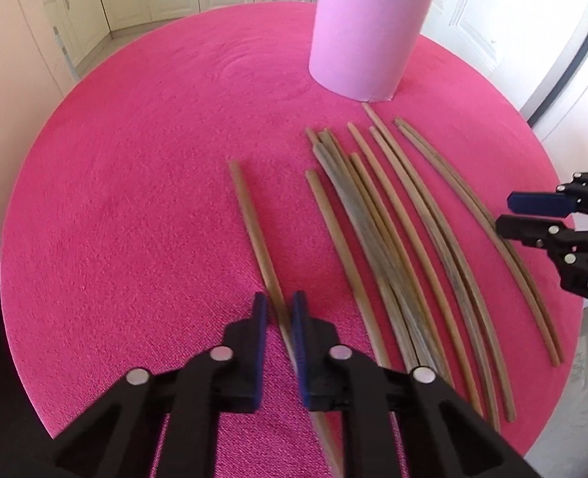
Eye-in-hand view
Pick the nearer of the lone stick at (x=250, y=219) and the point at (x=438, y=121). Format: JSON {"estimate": "lone stick at (x=250, y=219)"}
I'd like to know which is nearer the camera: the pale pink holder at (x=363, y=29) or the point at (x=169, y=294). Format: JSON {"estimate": "point at (x=169, y=294)"}
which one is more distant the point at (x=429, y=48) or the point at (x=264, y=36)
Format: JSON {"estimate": "point at (x=429, y=48)"}
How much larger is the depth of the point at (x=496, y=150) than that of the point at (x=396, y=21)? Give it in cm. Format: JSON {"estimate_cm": 5.7}
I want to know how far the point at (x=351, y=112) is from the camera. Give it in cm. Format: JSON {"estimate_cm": 18.4}
